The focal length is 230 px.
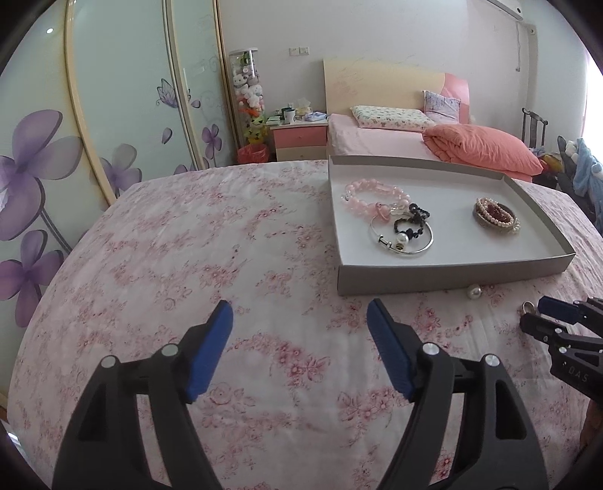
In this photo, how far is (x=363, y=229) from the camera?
9.04 inches

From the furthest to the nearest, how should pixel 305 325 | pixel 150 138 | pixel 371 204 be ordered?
1. pixel 150 138
2. pixel 371 204
3. pixel 305 325

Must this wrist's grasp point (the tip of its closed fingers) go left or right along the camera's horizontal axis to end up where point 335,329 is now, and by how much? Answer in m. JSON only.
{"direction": "right", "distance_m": 0.025}

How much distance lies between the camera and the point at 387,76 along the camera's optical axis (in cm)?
152.8

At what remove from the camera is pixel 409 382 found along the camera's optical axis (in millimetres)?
61

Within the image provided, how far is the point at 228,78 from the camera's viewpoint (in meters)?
1.58

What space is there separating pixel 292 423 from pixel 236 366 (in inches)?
2.14

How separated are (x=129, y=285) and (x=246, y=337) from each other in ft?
0.49

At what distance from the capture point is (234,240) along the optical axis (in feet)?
0.77

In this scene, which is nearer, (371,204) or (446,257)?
(446,257)

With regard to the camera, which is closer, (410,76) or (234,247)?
(234,247)

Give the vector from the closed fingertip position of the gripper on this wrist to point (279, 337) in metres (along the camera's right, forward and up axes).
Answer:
(-0.015, 0.023, -0.030)

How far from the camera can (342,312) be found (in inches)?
6.51

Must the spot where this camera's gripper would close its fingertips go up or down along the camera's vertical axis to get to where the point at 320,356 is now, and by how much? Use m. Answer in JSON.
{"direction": "down", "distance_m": 0.039}

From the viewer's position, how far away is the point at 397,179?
300 mm

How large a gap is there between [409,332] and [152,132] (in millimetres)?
1276

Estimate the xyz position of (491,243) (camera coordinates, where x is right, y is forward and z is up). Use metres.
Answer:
(0.220, 0.200, 0.003)

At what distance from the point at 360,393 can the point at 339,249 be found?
10.3cm

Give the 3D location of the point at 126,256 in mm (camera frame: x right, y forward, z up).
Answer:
(-218, 230, -14)

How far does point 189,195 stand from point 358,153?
1.05m

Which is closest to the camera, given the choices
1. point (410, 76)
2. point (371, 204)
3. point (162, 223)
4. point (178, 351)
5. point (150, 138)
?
point (178, 351)

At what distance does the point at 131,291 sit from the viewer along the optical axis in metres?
0.19

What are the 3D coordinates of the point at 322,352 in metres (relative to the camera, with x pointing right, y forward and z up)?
(0.014, 0.144, -0.071)

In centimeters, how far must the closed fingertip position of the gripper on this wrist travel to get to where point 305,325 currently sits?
3.7

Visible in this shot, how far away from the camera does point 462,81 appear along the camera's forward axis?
139.9cm

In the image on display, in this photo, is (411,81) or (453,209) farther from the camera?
(411,81)

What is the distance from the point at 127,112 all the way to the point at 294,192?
989mm
